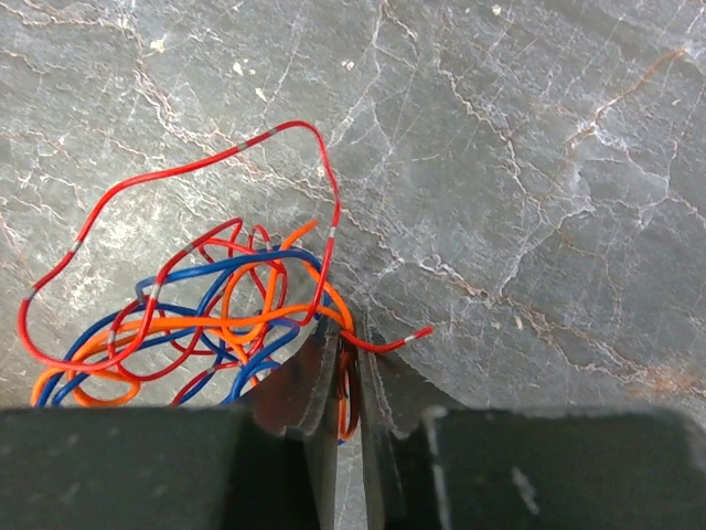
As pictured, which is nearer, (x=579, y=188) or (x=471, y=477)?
(x=471, y=477)

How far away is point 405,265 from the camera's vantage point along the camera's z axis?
15.3 centimetres

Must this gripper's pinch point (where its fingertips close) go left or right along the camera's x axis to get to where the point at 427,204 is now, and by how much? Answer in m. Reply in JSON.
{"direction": "right", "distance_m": 0.025}

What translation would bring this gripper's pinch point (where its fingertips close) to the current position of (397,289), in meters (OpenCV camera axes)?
(0.016, -0.010, 0.004)

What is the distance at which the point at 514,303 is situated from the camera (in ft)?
0.500

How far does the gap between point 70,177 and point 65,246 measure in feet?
0.075

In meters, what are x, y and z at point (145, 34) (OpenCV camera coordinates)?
(-0.065, -0.072, 0.149)

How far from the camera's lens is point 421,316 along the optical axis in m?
0.154

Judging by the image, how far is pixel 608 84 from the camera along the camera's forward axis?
5.69 inches

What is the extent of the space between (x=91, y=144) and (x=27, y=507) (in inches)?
5.86

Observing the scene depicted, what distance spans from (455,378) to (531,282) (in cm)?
3.9

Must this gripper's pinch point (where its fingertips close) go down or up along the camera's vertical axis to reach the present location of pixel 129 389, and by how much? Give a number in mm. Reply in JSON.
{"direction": "down", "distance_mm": 25}

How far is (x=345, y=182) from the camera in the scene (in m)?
0.151

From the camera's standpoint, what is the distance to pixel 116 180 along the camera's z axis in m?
0.154

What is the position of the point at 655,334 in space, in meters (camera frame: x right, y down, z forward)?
(0.097, 0.022, 0.151)

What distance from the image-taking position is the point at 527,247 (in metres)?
0.150

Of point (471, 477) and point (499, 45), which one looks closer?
point (471, 477)

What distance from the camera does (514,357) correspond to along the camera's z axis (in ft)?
0.506

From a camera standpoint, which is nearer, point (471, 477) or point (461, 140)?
point (471, 477)

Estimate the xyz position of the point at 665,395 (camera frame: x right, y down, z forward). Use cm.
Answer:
(10.2, 4.2, 15.3)

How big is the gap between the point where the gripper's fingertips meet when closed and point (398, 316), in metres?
0.017

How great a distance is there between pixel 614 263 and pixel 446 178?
2.36 inches

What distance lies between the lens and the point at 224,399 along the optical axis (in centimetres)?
15.2

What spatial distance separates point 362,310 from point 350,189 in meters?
0.039

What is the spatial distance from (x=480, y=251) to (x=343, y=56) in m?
0.074
